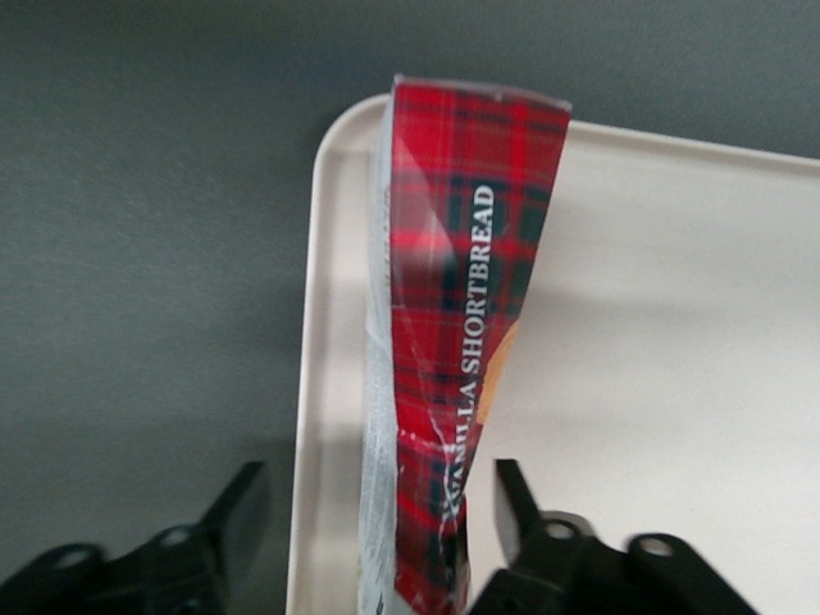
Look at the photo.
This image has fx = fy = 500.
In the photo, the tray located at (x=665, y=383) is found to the right of the gripper.
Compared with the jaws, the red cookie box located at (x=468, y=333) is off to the right.
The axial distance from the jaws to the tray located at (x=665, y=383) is eight centimetres.
